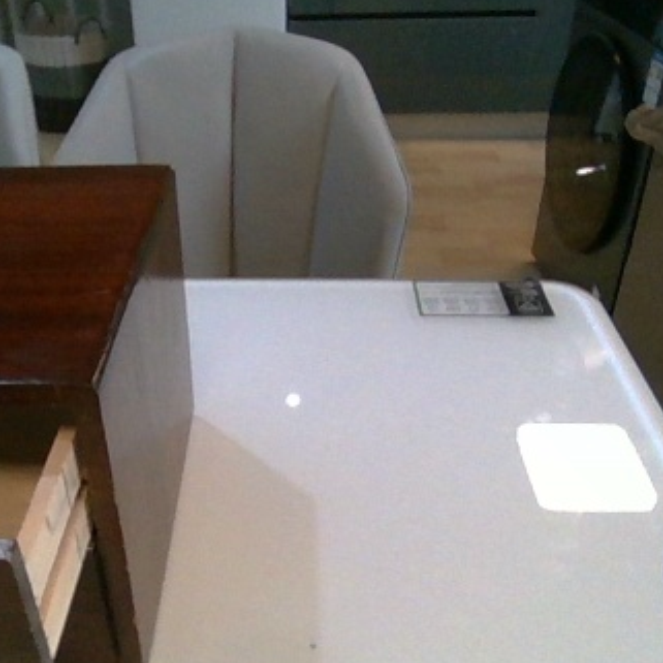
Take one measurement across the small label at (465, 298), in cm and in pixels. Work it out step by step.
Physical span ≈ 13.3 cm
Endpoints: (418, 300), (546, 297)
Apparent span = √((546 − 418)² + (300 − 297)²) = 128 px
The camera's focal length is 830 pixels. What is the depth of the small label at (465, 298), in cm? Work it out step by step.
Depth = focal length × physical span / apparent span = 830 × 13.3 / 128 = 86.2 cm
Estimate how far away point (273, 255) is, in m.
1.254
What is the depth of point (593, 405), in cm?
70.5
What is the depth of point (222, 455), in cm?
65.1
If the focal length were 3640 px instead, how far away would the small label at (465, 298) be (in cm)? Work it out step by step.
Depth = focal length × physical span / apparent span = 3640 × 13.3 / 128 = 378.2 cm
